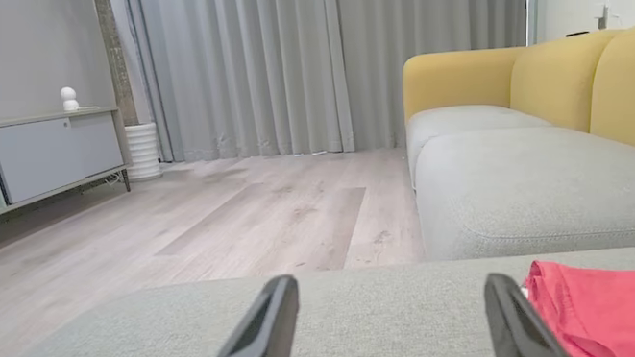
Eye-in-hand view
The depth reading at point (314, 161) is 345 centimeters.
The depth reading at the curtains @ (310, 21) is 374 centimeters.
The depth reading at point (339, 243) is 169 centimeters.
